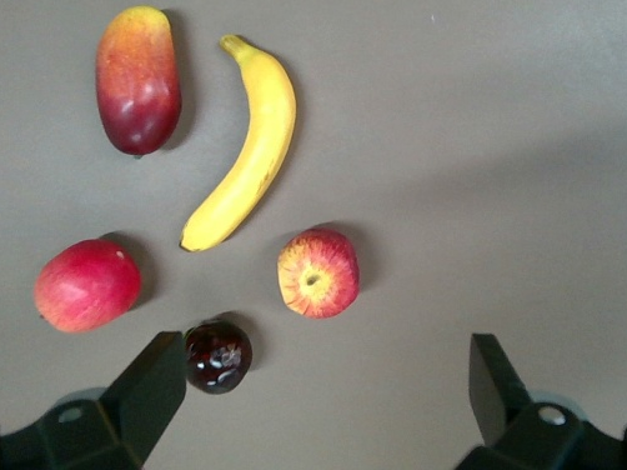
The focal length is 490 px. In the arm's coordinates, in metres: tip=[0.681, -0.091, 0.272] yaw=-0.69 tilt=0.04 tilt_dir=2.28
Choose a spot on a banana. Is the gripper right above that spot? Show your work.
Banana: pixel (237, 194)
Where the gripper would land: (358, 219)
Error right in the image ≈ -0.098 m
Error up in the image ≈ 0.029 m
Image right, in the arm's axes = (cos(yaw), sin(yaw)) = (cos(-0.69), sin(-0.69)) = (0.771, -0.637)
Image up, in the arm's axes = (-sin(yaw), cos(yaw)) = (0.637, 0.771)
Move = error right × image right + error up × image up = -0.098 × (0.771, -0.637) + 0.029 × (0.637, 0.771) = (-0.057, 0.085) m
Target = tip + move = (0.681, -0.091) + (-0.057, 0.085) = (0.624, -0.006) m
Distance to move = √((-0.057)² + 0.085²) = 0.102 m
Lined up (within 0.02 m)? 0.102 ≥ 0.02, so no
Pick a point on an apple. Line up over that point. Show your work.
Apple: pixel (319, 269)
Where the gripper would land: (358, 219)
Error right in the image ≈ -0.029 m
Error up in the image ≈ -0.029 m
Image right, in the arm's axes = (cos(yaw), sin(yaw)) = (cos(-0.69), sin(-0.69)) = (0.771, -0.637)
Image up, in the arm's axes = (-sin(yaw), cos(yaw)) = (0.637, 0.771)
Move = error right × image right + error up × image up = -0.029 × (0.771, -0.637) + (-0.029) × (0.637, 0.771) = (-0.041, -0.004) m
Target = tip + move = (0.681, -0.091) + (-0.041, -0.004) = (0.640, -0.095) m
Distance to move = √((-0.041)² + (-0.004)²) = 0.041 m
Lined up to begin with (within 0.02 m)? 0.041 ≥ 0.02, so no
